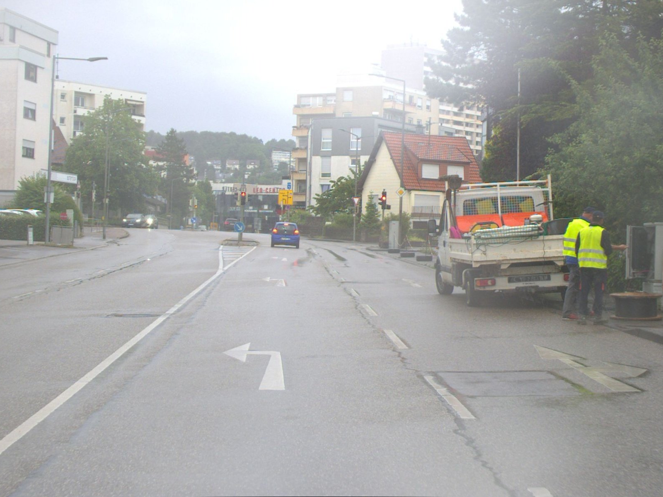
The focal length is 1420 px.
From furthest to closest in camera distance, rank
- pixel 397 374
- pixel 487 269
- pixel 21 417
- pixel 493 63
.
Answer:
1. pixel 493 63
2. pixel 487 269
3. pixel 397 374
4. pixel 21 417

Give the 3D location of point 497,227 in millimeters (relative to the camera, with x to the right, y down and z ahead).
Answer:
(3050, -387, 26194)

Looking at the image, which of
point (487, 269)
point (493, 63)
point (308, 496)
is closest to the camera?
point (308, 496)

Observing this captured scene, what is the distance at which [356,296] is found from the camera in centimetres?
2823

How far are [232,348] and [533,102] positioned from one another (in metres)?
29.5

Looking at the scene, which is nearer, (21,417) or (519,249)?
(21,417)

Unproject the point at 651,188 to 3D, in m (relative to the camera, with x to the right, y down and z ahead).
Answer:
(5.53, -1.02, 24.59)

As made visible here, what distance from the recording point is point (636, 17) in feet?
138

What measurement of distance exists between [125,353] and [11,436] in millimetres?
6206

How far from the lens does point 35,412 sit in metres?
11.4

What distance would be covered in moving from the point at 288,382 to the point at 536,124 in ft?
98.3

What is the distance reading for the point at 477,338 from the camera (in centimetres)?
1891

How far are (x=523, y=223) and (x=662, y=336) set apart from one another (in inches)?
344

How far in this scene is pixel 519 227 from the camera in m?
27.0

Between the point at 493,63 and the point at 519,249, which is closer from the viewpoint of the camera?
the point at 519,249

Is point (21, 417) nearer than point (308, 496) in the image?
No

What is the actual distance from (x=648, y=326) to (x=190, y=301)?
29.3 ft

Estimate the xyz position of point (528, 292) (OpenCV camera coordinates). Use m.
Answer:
(3.42, 0.75, 24.66)

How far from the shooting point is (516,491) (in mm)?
8211

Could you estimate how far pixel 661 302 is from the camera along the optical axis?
2160 centimetres

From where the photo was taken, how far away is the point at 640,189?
26.1m

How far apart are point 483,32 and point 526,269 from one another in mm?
35566

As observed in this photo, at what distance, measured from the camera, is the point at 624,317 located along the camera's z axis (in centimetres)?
2206
